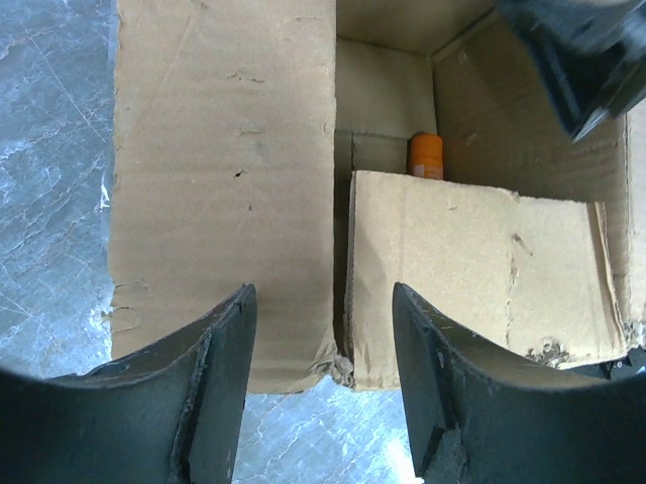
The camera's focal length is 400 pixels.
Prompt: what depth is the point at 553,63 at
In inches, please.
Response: 7.1 inches.

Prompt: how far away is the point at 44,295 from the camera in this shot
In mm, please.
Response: 274 millimeters.

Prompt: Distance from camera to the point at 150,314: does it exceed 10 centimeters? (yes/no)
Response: Yes.

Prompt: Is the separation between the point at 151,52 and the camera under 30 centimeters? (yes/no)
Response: Yes.

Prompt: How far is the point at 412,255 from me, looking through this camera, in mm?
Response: 176 millimeters.

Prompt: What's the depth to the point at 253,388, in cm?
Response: 15.2 centimeters.

